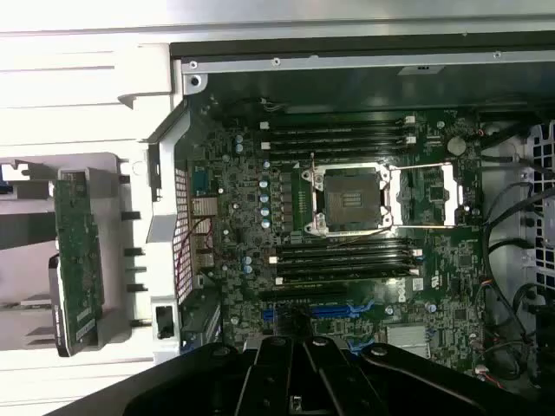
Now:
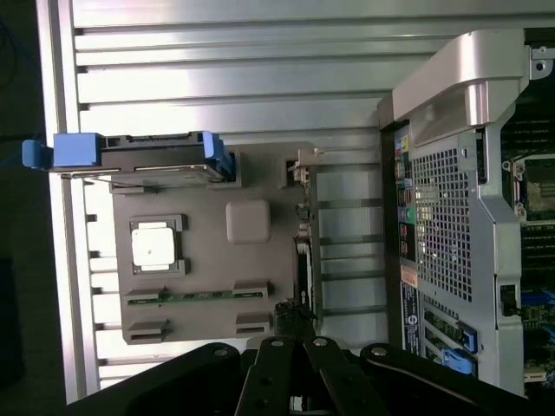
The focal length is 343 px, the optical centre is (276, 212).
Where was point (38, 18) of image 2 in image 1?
out of view
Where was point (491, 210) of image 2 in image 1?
[154, 228]
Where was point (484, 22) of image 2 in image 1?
[290, 28]
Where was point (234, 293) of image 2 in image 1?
[25, 305]
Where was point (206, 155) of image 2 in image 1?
out of view
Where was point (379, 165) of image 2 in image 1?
hidden
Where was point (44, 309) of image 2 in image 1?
out of view
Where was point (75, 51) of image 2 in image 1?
out of view
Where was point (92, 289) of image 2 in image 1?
out of view
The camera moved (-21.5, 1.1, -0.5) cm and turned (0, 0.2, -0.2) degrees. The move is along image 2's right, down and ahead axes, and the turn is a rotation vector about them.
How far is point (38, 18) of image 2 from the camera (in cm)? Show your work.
In image 1: out of view, so can't triangulate
Depth by eye ≈ 36.9 cm
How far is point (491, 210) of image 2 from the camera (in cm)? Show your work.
In image 1: (154, 228)
Lens distortion: small
With the camera's turn undone = (154, 228) rotated by (0, -0.2, 0.2) degrees = (153, 228)
Parallax in x = 153 − 491 = -338 px
Pixels from centre = 153 − 276 = -123 px
Depth = (focal length × move right − pixels from centre × move ahead) ÷ parallax = (343 × (-21.5) − (-123) × (-0.5)) ÷ (-338) = (-7374.5 − 61.5) ÷ (-338) = -7436 ÷ (-338) = 22.0 cm
